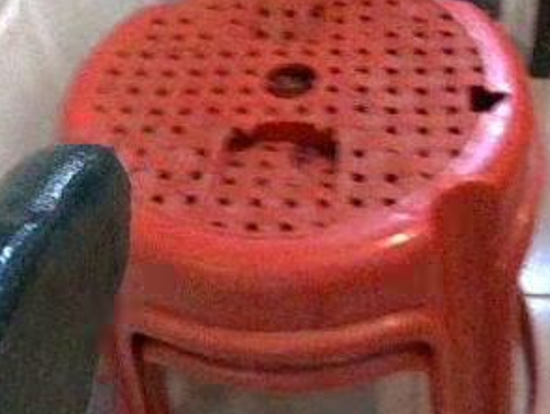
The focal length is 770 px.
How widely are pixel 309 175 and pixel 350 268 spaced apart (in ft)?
0.23

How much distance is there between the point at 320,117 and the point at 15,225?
38.6 centimetres

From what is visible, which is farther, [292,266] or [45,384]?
[292,266]

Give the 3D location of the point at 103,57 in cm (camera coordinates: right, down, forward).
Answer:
(-11.2, -10.0, 50.6)

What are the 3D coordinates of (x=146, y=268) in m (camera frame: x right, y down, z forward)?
(-0.066, 0.031, 0.406)

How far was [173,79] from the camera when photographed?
1.598 feet

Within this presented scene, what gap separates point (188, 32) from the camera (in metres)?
0.52

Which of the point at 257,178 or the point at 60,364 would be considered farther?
the point at 257,178

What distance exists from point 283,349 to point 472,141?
15.7cm

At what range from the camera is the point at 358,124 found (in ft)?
1.47

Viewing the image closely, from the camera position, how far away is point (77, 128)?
0.45 meters

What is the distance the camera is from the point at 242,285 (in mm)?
390

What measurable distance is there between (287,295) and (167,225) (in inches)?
2.85

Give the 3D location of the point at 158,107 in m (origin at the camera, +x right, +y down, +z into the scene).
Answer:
(-0.071, -0.062, 0.470)

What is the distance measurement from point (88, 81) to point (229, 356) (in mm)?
196

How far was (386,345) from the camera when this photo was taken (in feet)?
1.41

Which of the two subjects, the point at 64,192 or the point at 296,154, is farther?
the point at 296,154

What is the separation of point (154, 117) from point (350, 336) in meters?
0.17

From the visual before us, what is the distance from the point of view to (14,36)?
0.53 metres

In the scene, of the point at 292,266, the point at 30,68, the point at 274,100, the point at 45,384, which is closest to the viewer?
the point at 45,384

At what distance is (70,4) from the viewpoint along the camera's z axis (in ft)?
1.95

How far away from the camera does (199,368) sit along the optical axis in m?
0.45

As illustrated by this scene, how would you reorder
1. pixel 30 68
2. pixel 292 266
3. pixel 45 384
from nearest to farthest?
pixel 45 384 → pixel 292 266 → pixel 30 68
